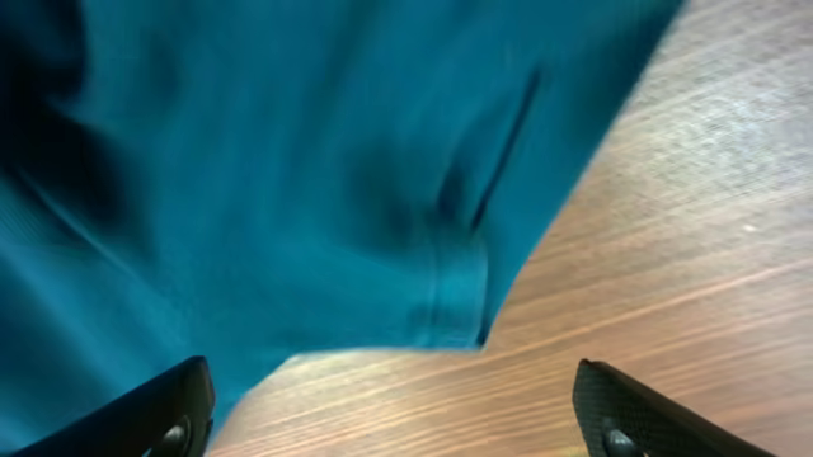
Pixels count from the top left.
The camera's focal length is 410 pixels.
### Is 7 in more than the distance from the fingertips to the cloth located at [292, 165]?
Yep

